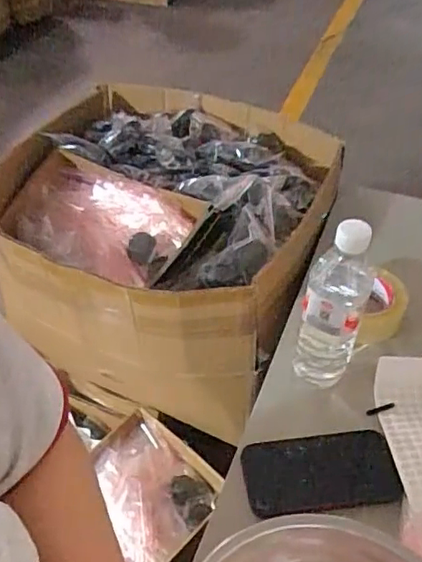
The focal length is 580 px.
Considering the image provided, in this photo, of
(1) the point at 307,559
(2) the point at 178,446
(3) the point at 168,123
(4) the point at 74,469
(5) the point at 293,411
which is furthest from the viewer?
(3) the point at 168,123

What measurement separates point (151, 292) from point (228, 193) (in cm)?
24.0

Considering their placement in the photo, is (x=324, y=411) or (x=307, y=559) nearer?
(x=307, y=559)

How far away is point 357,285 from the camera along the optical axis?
0.63m

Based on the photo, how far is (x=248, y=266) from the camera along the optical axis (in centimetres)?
82.8

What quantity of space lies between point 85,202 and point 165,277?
25.8cm

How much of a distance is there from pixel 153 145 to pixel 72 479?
2.533 feet

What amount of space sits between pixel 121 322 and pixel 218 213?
0.730ft

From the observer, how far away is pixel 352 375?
2.494 feet

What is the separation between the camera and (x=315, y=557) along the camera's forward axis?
0.54m

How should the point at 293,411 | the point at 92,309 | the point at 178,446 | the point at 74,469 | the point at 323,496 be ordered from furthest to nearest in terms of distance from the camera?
the point at 178,446 > the point at 92,309 > the point at 293,411 > the point at 323,496 > the point at 74,469

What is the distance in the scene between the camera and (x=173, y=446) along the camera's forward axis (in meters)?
1.02

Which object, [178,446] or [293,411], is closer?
[293,411]

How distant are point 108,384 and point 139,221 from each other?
33.2 centimetres

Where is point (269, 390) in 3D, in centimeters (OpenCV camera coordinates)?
(6.9, 13.0, 68.3)

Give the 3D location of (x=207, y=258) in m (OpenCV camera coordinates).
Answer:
(-0.006, -0.033, 0.848)

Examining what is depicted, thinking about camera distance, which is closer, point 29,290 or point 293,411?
point 293,411

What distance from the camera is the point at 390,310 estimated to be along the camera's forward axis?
745 mm

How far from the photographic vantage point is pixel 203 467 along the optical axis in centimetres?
99.5

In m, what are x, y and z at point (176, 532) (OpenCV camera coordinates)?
(-0.057, 0.420, 0.931)

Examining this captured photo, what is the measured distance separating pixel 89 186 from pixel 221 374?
417mm

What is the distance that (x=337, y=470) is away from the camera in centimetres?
61.9

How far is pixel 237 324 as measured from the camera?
2.591 ft
